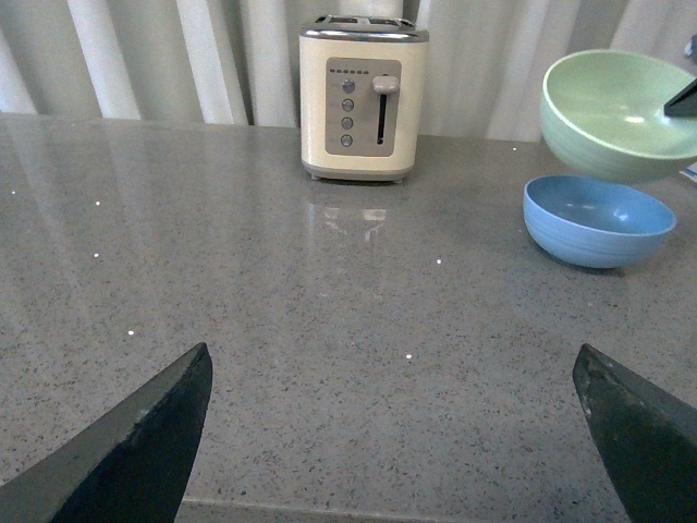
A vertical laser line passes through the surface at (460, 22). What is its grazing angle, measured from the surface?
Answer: 7°
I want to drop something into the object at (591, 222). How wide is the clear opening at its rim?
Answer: 12.7 centimeters
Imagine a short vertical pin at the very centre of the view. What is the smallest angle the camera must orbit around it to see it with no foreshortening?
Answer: 32°
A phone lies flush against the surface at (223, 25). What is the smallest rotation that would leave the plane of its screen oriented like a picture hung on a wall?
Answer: 2°
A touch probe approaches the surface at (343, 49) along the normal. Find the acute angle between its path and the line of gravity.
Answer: 90°
